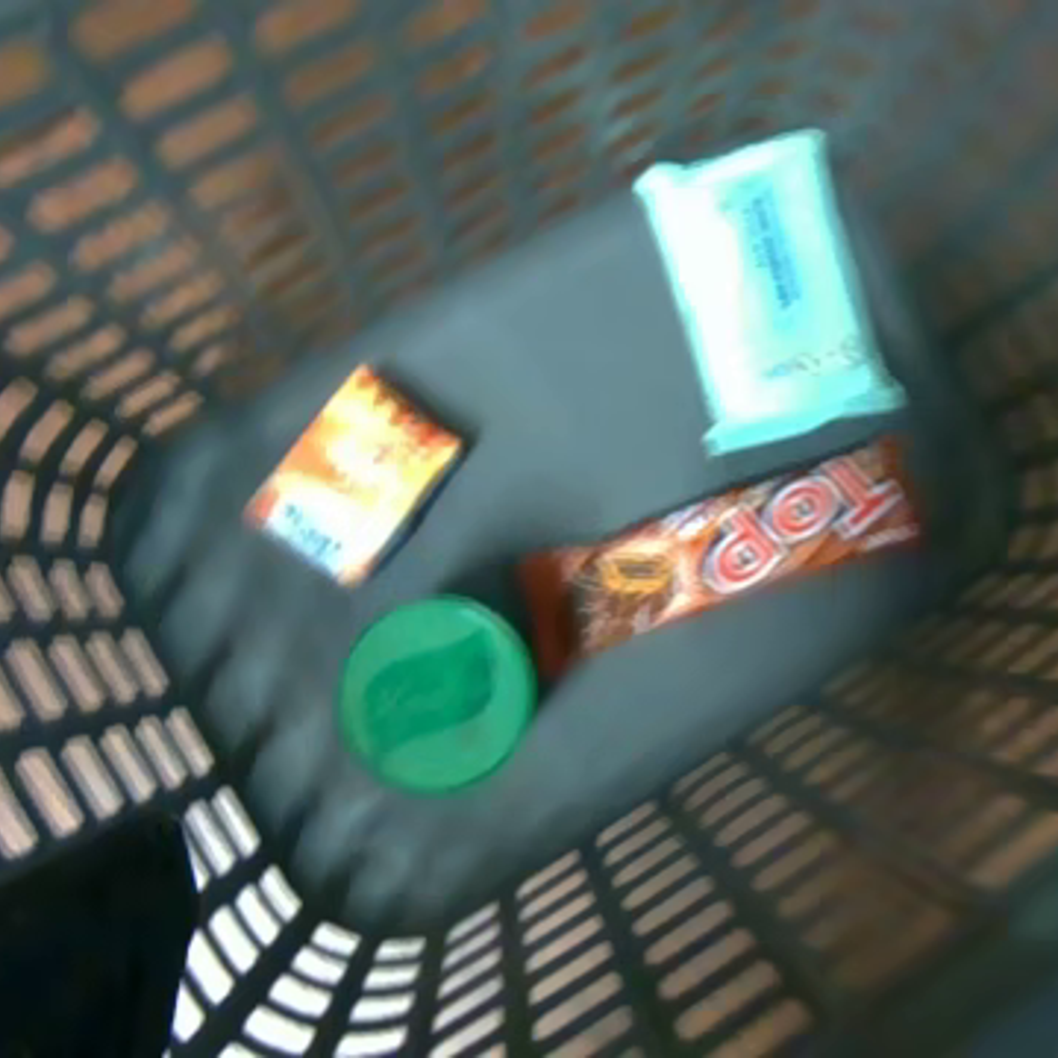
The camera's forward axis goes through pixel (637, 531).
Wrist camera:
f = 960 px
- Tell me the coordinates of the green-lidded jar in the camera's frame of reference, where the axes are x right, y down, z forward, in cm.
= (-6.7, 4.5, 32.0)
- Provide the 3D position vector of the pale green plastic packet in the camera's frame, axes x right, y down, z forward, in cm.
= (4.3, -14.0, 41.4)
